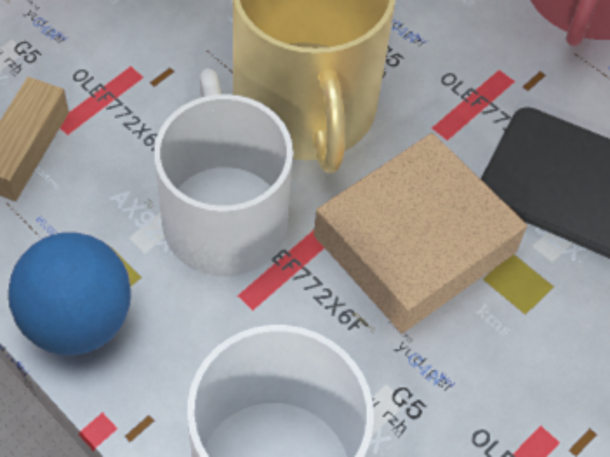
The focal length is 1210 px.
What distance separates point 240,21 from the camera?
0.66 m

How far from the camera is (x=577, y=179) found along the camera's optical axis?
728 millimetres

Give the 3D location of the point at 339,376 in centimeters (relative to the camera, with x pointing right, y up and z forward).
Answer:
(1.6, -7.0, 58.7)

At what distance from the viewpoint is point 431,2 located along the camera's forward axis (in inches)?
31.45

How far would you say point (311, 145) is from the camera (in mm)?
721

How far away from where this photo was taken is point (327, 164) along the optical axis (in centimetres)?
67.6

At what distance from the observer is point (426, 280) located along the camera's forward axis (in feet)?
2.18

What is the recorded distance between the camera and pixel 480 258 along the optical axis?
672 millimetres

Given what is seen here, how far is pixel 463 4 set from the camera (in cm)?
79.9

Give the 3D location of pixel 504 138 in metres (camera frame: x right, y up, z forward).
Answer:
(0.119, 0.054, 0.739)

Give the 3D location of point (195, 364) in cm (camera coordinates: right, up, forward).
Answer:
(-6.0, -7.5, 66.7)

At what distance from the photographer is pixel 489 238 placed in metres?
0.68
